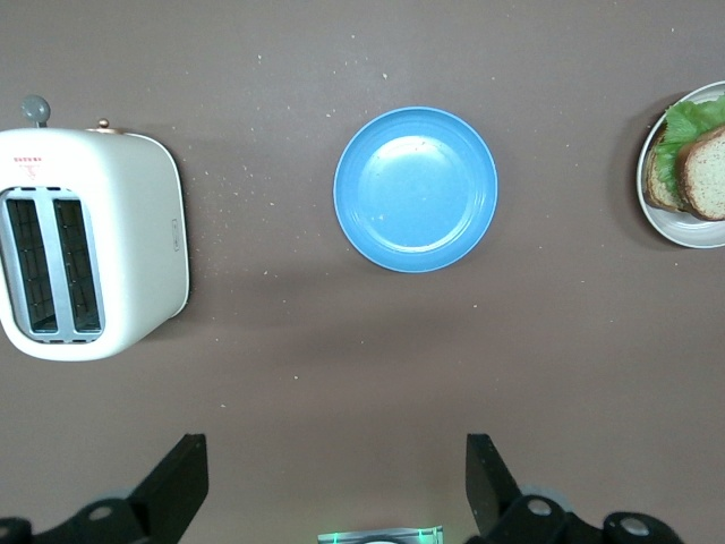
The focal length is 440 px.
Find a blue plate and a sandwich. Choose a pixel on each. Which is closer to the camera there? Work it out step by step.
Blue plate: pixel (416, 188), depth ≈ 54.8 cm
Sandwich: pixel (689, 170), depth ≈ 49.6 cm
Comparison: 49.6 < 54.8
Closer: sandwich
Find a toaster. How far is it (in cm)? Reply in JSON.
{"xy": [88, 241], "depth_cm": 40.0}
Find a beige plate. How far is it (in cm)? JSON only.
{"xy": [693, 230], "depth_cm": 56.2}
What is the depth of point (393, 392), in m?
0.623
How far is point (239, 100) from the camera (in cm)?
52.4
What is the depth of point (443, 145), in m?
0.532
